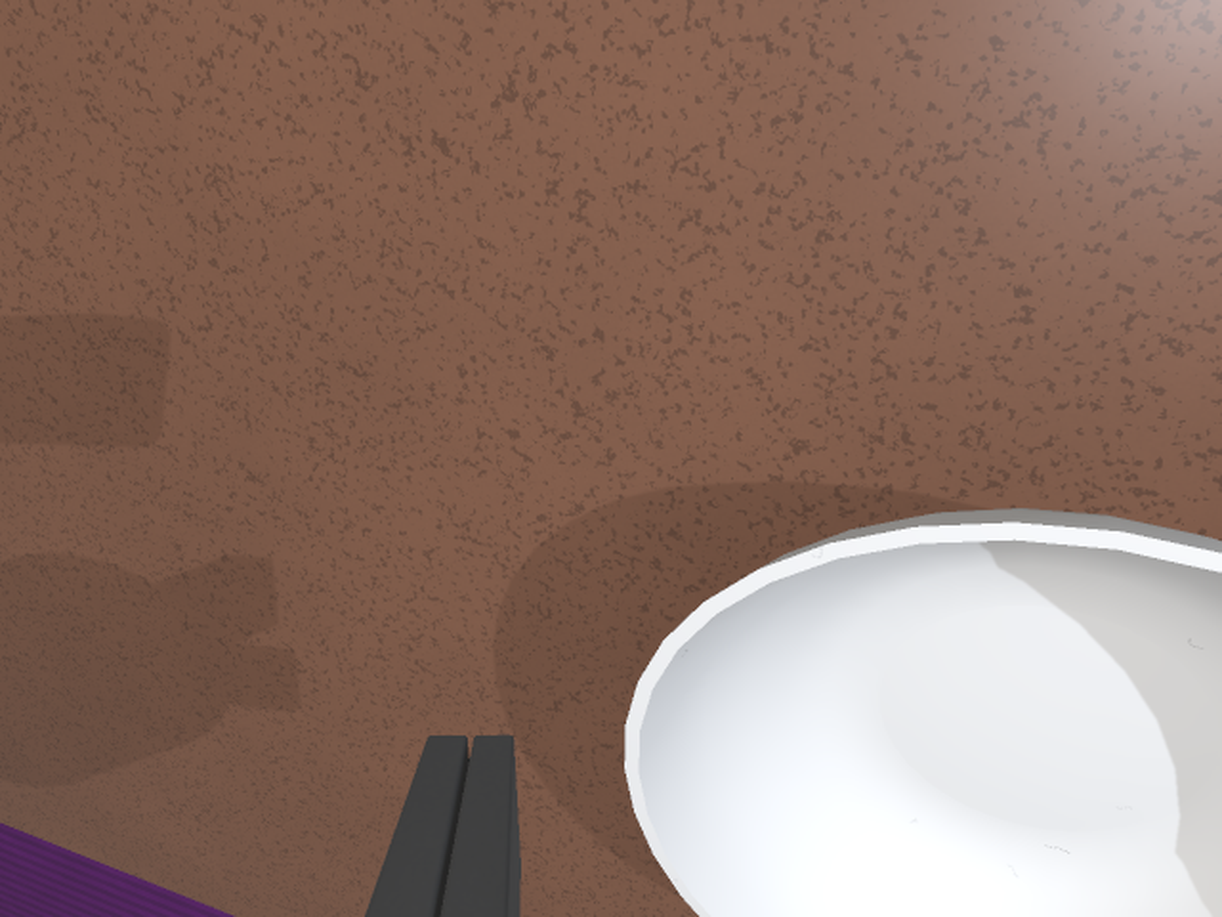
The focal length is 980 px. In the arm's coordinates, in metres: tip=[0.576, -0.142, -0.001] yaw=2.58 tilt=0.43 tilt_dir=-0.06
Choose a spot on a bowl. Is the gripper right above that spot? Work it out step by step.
Bowl: at (946, 725)
Going straight down, the gripper lands at: (695, 428)
Error right in the picture ≈ 0.059 m
Error up in the picture ≈ -0.058 m
Picture right, in the arm's axes = (cos(yaw), sin(yaw)) = (cos(2.58), sin(2.58)) = (-0.846, 0.533)
Picture up, in the arm's axes = (-sin(yaw), cos(yaw)) = (-0.533, -0.846)
Move = error right × picture right + error up × picture up = 0.059 × (-0.846, 0.533) + (-0.058) × (-0.533, -0.846) = (-0.019, 0.081) m
Goal = tip + move = (0.576, -0.142) + (-0.019, 0.081) = (0.557, -0.061) m
Length of the move = √((-0.019)² + 0.081²) = 0.083 m
Lined up (within 0.02 m)? 0.083 ≥ 0.02, so no
